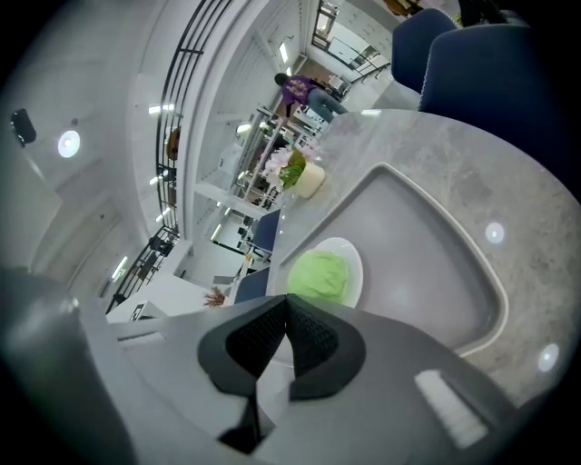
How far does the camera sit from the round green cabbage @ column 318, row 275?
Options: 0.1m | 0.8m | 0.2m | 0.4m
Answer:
0.2m
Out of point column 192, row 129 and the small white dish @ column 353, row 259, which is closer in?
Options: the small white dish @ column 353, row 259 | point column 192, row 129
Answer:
the small white dish @ column 353, row 259
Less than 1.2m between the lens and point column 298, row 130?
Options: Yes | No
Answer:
No
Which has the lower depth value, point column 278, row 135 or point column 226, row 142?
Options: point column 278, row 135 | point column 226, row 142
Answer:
point column 278, row 135
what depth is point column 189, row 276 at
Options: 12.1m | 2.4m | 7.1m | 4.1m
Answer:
4.1m
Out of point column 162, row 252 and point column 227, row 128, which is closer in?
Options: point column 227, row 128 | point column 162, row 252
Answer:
point column 227, row 128
